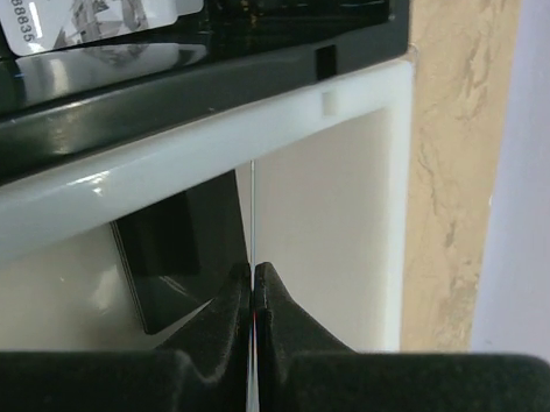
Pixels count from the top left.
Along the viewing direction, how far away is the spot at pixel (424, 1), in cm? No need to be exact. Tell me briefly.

From the viewpoint of this photo, the spot at pixel (424, 1) is 26 cm away.

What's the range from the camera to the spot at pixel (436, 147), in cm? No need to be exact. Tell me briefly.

The z-distance from the camera to the spot at pixel (436, 147) is 31 cm.

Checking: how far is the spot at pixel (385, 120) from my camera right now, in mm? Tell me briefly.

The estimated depth of the spot at pixel (385, 120) from the camera is 128 mm.

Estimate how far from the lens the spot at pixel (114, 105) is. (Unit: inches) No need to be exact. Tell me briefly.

In camera coordinates, the spot at pixel (114, 105) has a depth of 3 in.

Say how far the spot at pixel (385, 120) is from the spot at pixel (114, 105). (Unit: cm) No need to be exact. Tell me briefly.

distance from the spot at pixel (385, 120) to the spot at pixel (114, 105) is roughly 8 cm

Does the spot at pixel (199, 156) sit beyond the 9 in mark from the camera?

no

